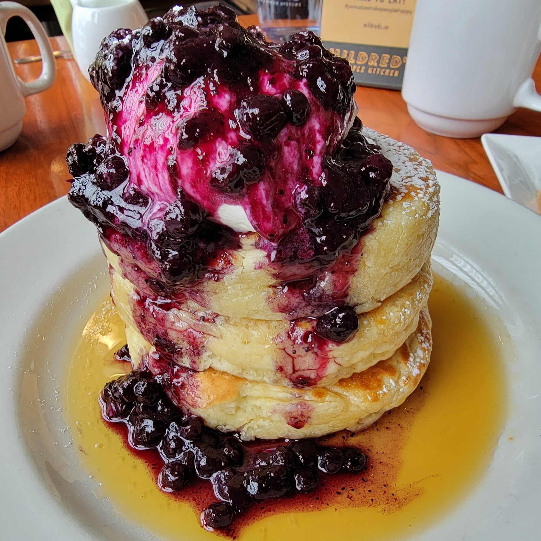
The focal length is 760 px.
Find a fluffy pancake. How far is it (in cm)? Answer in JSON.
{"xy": [369, 261], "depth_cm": 24.9}
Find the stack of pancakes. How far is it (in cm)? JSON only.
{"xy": [284, 350], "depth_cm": 25.7}
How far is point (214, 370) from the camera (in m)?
0.273
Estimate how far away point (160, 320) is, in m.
0.266
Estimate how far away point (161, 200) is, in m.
0.235
